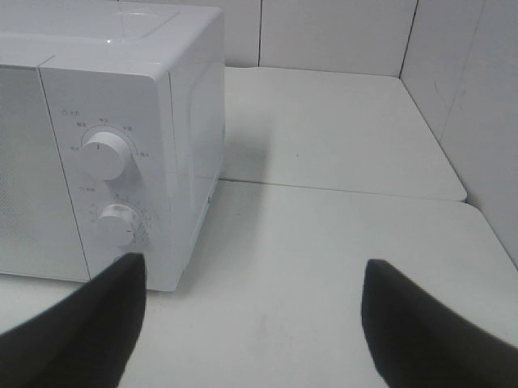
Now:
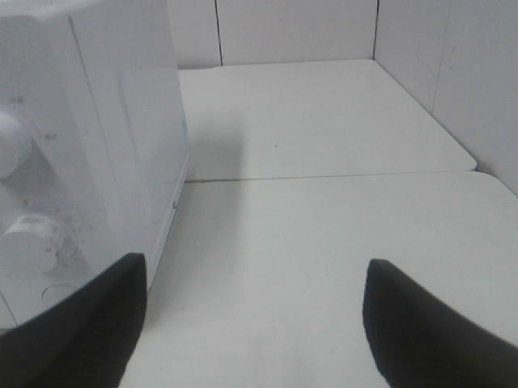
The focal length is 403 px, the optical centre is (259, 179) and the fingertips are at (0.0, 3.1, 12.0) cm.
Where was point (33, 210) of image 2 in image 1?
[121, 201]
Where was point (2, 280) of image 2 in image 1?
[87, 247]
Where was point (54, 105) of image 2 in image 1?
[151, 134]
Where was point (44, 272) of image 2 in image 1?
[118, 246]
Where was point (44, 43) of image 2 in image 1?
[153, 94]
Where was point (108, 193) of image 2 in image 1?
[172, 195]
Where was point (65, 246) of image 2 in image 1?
[138, 229]
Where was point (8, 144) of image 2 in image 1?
[119, 158]
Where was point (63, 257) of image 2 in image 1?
[135, 237]
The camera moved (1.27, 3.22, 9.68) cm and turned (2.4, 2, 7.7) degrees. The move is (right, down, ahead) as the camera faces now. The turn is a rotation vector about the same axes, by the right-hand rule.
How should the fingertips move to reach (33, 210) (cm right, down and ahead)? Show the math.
Same point in image 1: (121, 201)
Lens distortion: small
Corrected for the turn = (121, 201) rotated by (-2.4, -2, -7.7) degrees = (110, 238)
Disparity in x = 110 - 33 = 77 px
Pixels from centre = 110 - 259 = -149 px
Depth = (focal length · move right - pixels from centre · move ahead) / disparity = (403 · 1.27 - (-149) · 9.68) / 77 = (511.81 - (-1442.32)) / 77 = 1954.13 / 77 = 25.4 cm
Right of the camera ≈ -14.1 cm
Down from the camera ≈ 1.9 cm
Offset = (right, down, depth) - fingertips = (-14.1, 1.9, 25.4) - (0.0, 3.1, 12.0) = (-14.1, -1.2, 13.4) cm
Would the fingertips close on that exact spot? no
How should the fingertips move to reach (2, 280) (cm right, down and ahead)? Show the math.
Same point in image 1: (87, 247)
Lens distortion: small
Corrected for the turn = (87, 247) rotated by (-2.4, -2, -7.7) degrees = (81, 290)
Disparity in x = 81 - 2 = 79 px
Pixels from centre = 81 - 259 = -178 px
Depth = (focal length · move right - pixels from centre · move ahead) / disparity = (403 · 1.27 - (-178) · 9.68) / 79 = (511.81 - (-1723.04)) / 79 = 2234.85 / 79 = 28.3 cm
Right of the camera ≈ -17.9 cm
Down from the camera ≈ 7.0 cm
Offset = (right, down, depth) - fingertips = (-17.9, 7.0, 28.3) - (0.0, 3.1, 12.0) = (-17.9, 3.9, 16.3) cm
Would the fingertips close on that exact spot? no
